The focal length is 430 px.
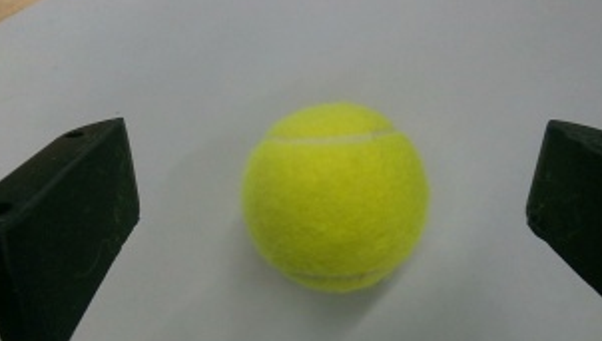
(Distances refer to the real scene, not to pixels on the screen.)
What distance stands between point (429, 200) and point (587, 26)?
14.0 cm

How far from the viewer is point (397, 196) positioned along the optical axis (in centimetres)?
13.2

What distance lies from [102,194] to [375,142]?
80mm

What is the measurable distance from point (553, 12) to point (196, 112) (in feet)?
0.65

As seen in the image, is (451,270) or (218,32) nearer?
(451,270)

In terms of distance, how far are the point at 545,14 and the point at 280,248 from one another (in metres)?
0.20

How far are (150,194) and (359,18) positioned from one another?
0.444ft

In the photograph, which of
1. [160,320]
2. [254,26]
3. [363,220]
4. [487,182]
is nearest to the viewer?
[363,220]

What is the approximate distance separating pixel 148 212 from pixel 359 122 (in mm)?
100

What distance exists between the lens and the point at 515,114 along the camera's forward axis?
21.1cm

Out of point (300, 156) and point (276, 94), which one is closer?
point (300, 156)

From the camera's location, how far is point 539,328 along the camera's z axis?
0.579ft

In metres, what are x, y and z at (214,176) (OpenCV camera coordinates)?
(-0.038, 0.003, 0.190)

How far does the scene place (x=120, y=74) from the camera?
204mm

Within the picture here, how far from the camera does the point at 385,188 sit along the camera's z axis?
13.0cm

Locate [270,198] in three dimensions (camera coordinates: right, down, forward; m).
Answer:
(-0.009, 0.009, 0.132)

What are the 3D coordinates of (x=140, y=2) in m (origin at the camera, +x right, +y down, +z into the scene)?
(-0.081, -0.084, 0.219)

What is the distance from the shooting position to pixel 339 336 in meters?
0.17

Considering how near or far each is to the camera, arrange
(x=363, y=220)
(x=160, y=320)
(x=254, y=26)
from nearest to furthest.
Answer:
(x=363, y=220) < (x=160, y=320) < (x=254, y=26)

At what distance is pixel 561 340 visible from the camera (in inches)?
6.91

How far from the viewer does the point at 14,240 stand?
0.200 ft

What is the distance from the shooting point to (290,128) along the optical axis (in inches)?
5.53

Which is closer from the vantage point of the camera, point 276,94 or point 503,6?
point 276,94
